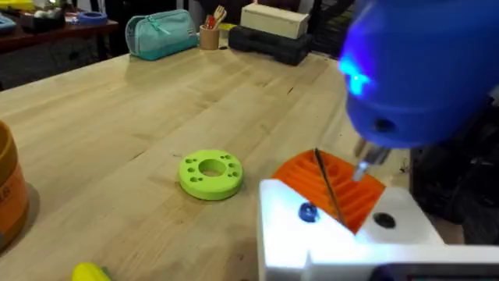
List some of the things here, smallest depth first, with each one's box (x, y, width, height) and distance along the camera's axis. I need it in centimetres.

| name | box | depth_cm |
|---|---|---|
| lime green plastic disc | [179, 150, 64, 51] | 40.5 |
| teal zipper pouch | [126, 9, 73, 51] | 70.1 |
| wooden cup | [200, 25, 20, 25] | 82.6 |
| wooden fork | [214, 5, 11, 16] | 85.7 |
| beige box | [240, 3, 69, 36] | 85.9 |
| blue tape roll | [77, 12, 31, 13] | 115.4 |

